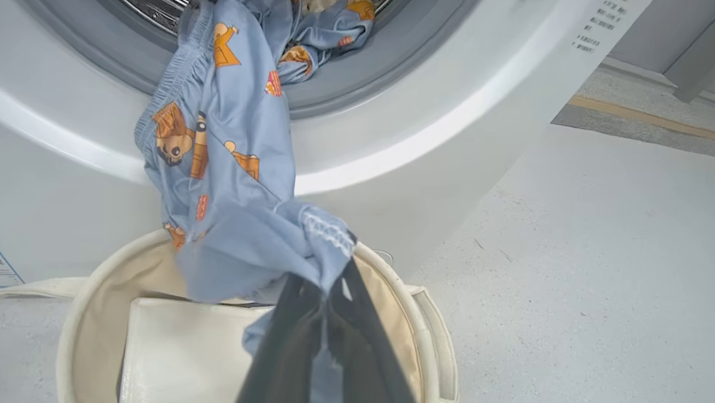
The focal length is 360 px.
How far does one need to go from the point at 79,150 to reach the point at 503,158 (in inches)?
15.59

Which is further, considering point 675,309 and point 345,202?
point 675,309

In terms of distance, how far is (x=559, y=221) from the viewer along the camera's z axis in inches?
37.79

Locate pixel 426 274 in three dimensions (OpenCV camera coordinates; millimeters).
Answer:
(132, 142, 701)

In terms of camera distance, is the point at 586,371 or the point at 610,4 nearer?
the point at 610,4

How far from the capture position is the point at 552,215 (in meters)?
0.969

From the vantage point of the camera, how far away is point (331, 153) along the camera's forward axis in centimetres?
35.5

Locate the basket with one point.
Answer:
[89,305]

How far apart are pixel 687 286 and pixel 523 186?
47.3cm

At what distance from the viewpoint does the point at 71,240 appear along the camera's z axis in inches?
13.06

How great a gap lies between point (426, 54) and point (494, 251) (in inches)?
23.99

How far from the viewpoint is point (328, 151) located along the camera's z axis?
35.2 cm

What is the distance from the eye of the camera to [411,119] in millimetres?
345

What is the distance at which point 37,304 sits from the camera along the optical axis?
0.439 m

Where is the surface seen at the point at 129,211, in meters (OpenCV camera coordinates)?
(-0.211, 0.009, 0.321)

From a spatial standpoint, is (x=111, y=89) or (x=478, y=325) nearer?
(x=111, y=89)

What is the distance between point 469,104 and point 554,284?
615 millimetres

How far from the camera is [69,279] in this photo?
0.371 meters
